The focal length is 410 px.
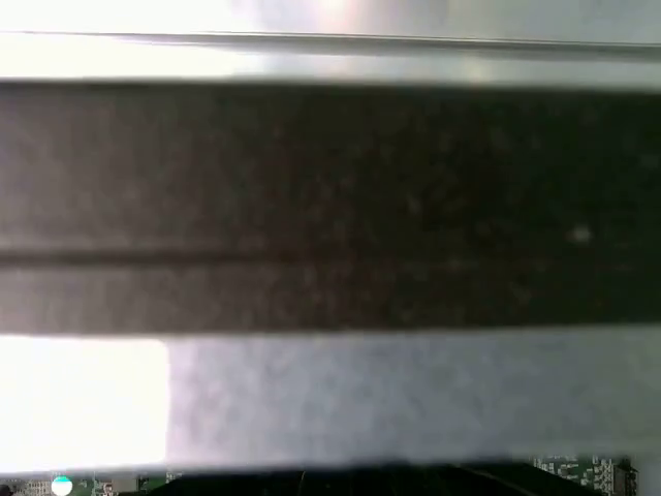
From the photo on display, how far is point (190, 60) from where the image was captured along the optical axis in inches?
7.60

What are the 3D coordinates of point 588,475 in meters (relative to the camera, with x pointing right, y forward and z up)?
(0.111, 0.175, -0.096)

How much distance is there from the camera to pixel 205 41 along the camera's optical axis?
0.190 metres

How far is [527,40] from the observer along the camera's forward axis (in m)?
0.194

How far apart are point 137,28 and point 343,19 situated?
95 millimetres

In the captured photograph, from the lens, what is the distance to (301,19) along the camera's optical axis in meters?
0.190

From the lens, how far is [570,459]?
6.87 inches

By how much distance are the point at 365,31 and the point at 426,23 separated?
0.030m

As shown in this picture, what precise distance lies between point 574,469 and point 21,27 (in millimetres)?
316

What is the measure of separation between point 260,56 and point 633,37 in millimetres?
177

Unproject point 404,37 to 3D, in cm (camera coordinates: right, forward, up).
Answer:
(3.5, 19.2, 10.2)

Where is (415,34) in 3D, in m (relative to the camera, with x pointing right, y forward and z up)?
(0.040, 0.192, 0.104)

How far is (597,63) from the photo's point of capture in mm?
198

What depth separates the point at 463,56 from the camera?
198mm

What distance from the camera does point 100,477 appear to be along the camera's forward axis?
0.535 ft

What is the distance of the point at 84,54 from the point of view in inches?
7.53
